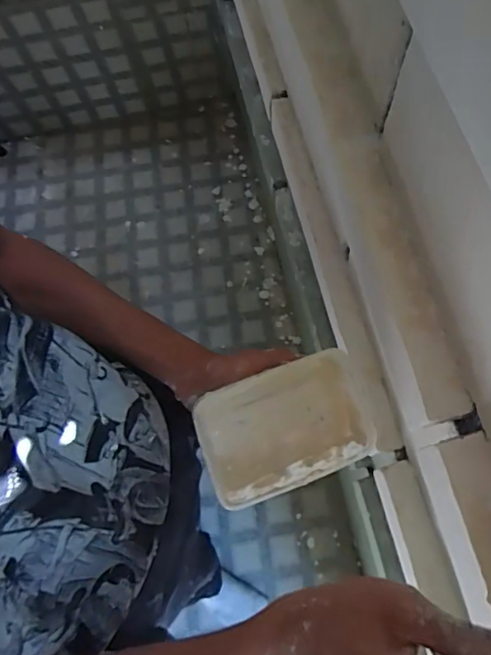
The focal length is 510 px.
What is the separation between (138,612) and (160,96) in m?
1.582

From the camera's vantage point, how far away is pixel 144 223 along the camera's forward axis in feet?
5.519

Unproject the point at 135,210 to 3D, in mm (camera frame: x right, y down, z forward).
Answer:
(-360, -389, 1691)

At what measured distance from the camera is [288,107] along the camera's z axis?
0.841 m

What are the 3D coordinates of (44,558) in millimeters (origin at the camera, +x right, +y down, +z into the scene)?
(-135, 155, 384)

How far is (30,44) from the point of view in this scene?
55.56 inches

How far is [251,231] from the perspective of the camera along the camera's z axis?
5.590 feet

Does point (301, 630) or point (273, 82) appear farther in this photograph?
point (273, 82)

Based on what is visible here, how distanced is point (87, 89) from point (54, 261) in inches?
52.59

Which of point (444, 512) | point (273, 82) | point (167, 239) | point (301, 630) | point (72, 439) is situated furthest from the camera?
point (167, 239)

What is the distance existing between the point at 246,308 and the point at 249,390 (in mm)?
1042

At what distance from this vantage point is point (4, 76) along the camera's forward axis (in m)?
1.493

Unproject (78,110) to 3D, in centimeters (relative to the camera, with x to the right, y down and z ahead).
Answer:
(-55.5, -72.7, 168.5)

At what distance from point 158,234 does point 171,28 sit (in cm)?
63.3

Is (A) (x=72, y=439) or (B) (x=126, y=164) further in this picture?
(B) (x=126, y=164)

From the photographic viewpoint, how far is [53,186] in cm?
172.3

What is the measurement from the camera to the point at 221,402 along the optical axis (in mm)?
554

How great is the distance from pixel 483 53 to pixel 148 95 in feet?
5.414

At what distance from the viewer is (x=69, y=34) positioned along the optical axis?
4.589ft

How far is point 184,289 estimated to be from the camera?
163.2 centimetres

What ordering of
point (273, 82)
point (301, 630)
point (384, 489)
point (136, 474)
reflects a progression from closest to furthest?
point (301, 630), point (136, 474), point (384, 489), point (273, 82)

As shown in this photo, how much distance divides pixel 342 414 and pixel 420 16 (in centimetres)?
40.6
